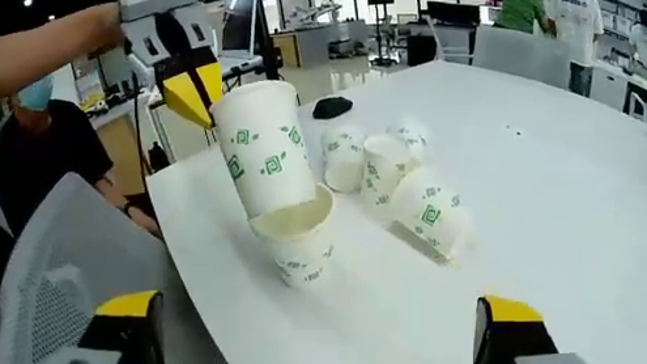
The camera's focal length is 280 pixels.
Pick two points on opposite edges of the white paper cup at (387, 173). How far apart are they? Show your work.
Real size ~ 10.1 cm
Edges: (384, 218), (390, 135)
Size in the image = sqrt((390 - 384)**2 + (218 - 135)**2) = 83 px
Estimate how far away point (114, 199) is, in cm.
76.9
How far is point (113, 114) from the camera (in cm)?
137.8
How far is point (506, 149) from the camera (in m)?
0.42
